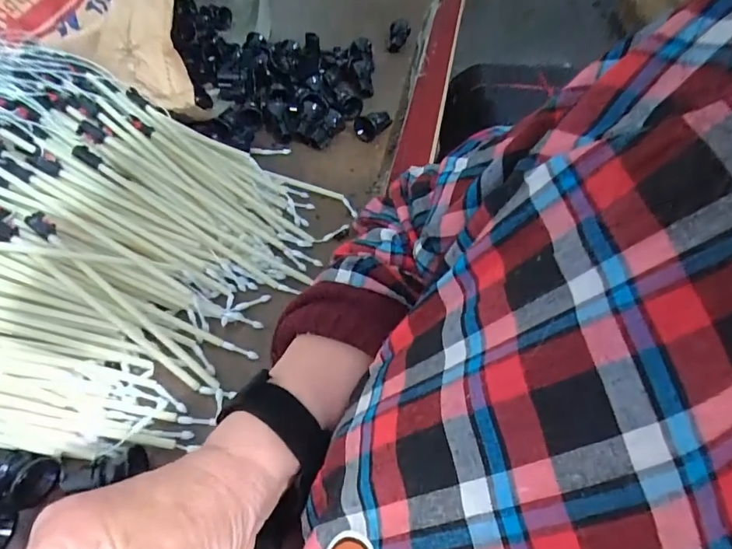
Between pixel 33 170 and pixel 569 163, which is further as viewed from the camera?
pixel 33 170

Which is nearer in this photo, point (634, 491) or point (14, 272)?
point (634, 491)

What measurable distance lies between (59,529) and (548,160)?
24.0cm

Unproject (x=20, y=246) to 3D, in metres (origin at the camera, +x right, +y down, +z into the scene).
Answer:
(-0.259, -0.021, 0.355)

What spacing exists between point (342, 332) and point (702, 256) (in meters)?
0.173

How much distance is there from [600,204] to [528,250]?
3.2 centimetres

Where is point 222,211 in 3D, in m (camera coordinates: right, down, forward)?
(-0.133, -0.059, 0.438)

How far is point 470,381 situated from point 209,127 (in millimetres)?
455

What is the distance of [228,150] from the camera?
477 mm

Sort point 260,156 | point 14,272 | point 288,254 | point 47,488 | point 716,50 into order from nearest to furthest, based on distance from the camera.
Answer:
point 716,50, point 47,488, point 14,272, point 288,254, point 260,156

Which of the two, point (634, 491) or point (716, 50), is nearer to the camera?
point (634, 491)

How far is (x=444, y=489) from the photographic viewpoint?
0.167m

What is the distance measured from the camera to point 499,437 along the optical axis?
0.161m

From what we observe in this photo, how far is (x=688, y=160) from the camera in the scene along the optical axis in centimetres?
15.7

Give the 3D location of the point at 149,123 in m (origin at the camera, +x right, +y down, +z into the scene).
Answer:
(-0.203, -0.142, 0.445)

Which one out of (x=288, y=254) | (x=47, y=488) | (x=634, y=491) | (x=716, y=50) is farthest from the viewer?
(x=288, y=254)

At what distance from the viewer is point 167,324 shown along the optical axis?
37.6cm

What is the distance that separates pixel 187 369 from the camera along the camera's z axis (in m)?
0.361

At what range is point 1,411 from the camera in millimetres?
309

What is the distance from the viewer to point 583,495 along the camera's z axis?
138 mm

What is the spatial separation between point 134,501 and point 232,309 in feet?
0.712

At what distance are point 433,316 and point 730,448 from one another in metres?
0.126

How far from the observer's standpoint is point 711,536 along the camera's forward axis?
106mm
